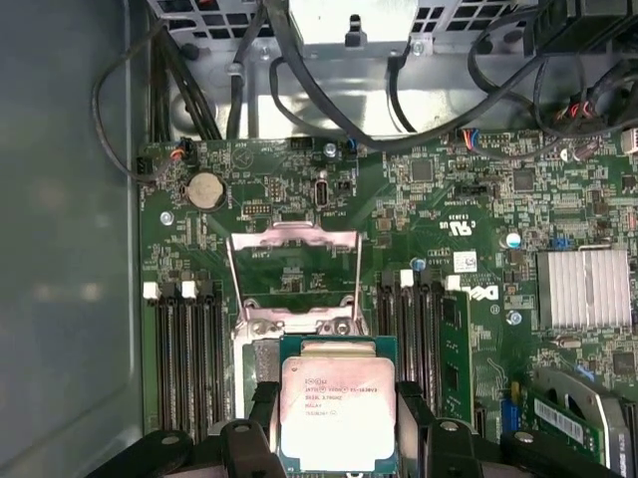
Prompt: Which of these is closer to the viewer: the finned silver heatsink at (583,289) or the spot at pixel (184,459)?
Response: the spot at pixel (184,459)

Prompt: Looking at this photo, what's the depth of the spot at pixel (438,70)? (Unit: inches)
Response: approx. 9.5in

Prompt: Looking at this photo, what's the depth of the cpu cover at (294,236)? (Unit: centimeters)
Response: approx. 22.4cm

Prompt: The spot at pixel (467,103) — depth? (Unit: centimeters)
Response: approx. 24.1cm

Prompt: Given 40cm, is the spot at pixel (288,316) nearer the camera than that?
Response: yes

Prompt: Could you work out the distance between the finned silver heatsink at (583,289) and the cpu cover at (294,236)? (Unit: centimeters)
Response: approx. 16.0cm

